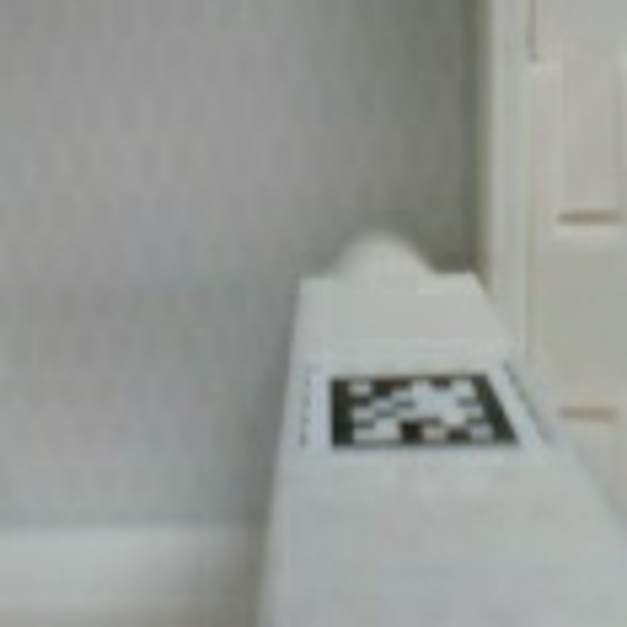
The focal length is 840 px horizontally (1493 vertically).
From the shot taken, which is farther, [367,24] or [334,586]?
[367,24]

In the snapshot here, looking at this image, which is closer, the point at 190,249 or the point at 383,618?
the point at 383,618

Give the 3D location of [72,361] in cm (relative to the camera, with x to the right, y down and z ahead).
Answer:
(-5.0, 0.6, 18.0)

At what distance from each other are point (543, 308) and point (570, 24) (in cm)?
2.8

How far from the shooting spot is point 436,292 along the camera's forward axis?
0.142 m

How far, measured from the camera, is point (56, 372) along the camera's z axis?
18.0cm

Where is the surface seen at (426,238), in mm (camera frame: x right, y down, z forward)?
(23, -9, 174)

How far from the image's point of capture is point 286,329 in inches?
7.00

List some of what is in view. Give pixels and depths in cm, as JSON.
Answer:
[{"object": "leg", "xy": [447, 581], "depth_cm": 7.1}]

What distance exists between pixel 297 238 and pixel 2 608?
68 millimetres

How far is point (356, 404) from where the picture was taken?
0.335 feet

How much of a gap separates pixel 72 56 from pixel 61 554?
5.6 cm

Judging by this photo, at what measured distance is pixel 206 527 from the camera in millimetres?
182

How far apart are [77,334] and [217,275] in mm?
29

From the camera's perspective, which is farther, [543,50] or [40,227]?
[40,227]

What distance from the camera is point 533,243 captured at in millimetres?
147

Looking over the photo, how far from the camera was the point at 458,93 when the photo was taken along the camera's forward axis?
17.1cm

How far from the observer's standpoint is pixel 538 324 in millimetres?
149
